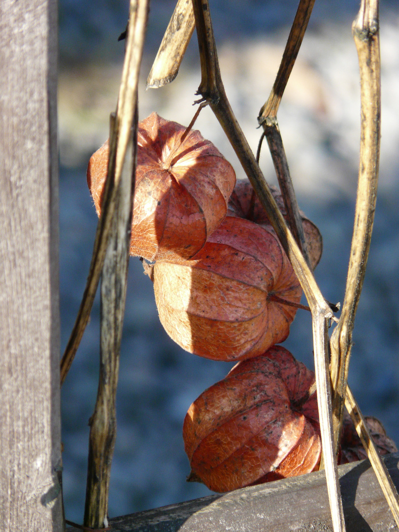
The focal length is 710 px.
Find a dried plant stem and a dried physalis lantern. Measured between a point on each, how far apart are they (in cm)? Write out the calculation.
Dried plant stem: at (285, 183), depth ≈ 25.6 cm
Dried physalis lantern: at (171, 189), depth ≈ 22.4 cm
Difference in the image plane ≈ 4.1 cm
Depth difference = 25.6 − 22.4 = 3.2 cm
Total distance = √(difference in the image plane² + depth difference²) = √(4.1² + 3.2²) = 5.2 cm
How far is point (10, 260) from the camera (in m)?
0.175
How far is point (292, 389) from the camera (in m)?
0.276
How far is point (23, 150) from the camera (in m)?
0.169
